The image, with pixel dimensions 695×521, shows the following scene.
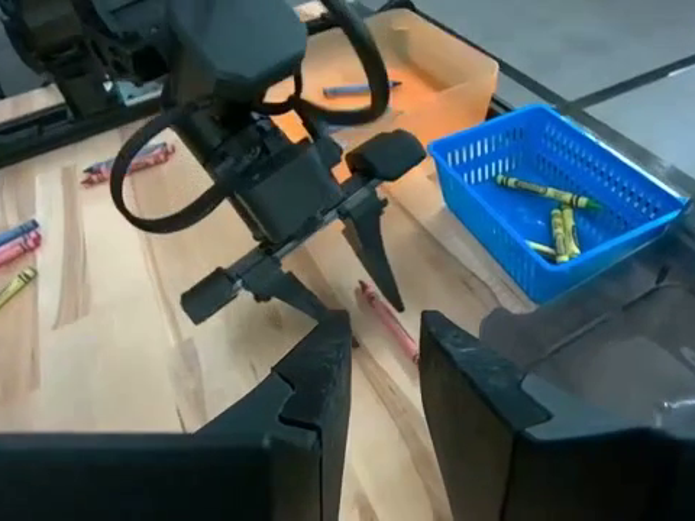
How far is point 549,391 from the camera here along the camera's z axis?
7.0cm

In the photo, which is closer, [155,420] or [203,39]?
[203,39]

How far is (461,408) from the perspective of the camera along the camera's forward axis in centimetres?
8.0

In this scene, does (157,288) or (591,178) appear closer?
(591,178)

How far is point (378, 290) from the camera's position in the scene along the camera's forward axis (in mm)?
355

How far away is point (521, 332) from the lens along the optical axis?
31.2 centimetres

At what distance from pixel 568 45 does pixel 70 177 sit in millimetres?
2359

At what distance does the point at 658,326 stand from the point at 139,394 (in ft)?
1.146

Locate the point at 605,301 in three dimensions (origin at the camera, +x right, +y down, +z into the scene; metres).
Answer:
(0.171, 0.027, 0.310)

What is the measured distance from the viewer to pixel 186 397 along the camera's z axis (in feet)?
1.040

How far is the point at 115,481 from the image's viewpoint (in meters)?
0.034

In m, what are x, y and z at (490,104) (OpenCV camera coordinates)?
(0.140, -0.153, 0.460)

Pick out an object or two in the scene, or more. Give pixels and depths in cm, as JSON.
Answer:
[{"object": "blue bin", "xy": [555, 194], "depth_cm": 37.5}]

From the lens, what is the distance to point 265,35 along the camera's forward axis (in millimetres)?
231

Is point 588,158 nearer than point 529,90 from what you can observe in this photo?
Yes

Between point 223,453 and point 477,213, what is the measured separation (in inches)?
13.05

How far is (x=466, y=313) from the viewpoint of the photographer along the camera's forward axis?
0.333 m

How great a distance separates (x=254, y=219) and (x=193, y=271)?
0.487ft
